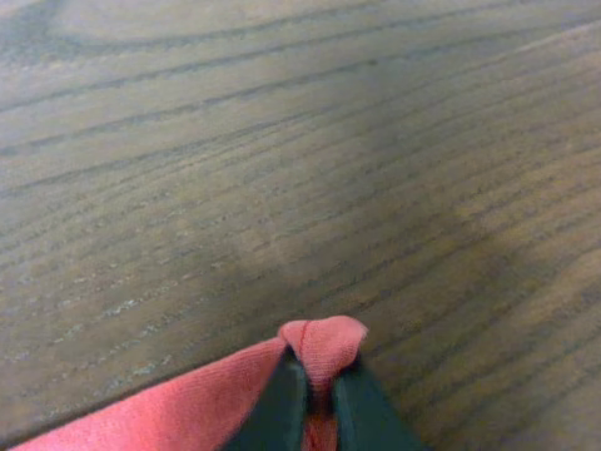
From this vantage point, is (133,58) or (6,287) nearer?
(6,287)

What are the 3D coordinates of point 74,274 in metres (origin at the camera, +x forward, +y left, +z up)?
(0.118, 0.064, -0.014)

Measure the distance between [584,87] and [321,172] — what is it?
0.275 feet

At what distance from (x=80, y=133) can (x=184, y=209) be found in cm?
4.9

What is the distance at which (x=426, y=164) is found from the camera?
11.6 cm

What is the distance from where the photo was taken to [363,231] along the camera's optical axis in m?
0.111

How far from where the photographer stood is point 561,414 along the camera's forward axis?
8.8 cm

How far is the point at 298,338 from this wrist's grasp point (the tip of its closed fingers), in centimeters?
1.2

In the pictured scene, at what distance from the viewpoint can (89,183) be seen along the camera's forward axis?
12.9 cm

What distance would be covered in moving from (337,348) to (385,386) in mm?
22

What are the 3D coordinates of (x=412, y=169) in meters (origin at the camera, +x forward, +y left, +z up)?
(0.116, -0.032, 0.016)

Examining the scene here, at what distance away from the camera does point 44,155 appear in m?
0.135

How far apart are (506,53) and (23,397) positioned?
0.171m

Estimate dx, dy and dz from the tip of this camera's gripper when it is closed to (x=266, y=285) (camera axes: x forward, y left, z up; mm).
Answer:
(14, 13, 19)

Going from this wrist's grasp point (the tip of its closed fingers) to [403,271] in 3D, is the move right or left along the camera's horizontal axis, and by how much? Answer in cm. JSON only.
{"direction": "right", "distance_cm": 2.3}

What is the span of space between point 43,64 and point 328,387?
0.153 meters

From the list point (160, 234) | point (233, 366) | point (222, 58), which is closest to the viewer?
point (233, 366)

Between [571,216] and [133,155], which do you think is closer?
[571,216]

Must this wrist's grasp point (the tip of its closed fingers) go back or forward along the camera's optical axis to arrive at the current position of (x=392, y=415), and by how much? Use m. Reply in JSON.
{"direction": "back", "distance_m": 0.034}

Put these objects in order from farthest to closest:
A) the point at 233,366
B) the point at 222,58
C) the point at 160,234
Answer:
the point at 222,58, the point at 160,234, the point at 233,366

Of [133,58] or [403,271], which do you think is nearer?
[403,271]

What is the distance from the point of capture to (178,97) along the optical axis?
0.137 metres

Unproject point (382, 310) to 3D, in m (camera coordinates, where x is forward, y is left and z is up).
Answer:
(0.102, -0.021, -0.021)

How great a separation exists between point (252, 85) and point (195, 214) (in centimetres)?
4.8

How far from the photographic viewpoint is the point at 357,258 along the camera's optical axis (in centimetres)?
10.8

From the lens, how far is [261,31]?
14.4 cm

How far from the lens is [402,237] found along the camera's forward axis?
10.9cm
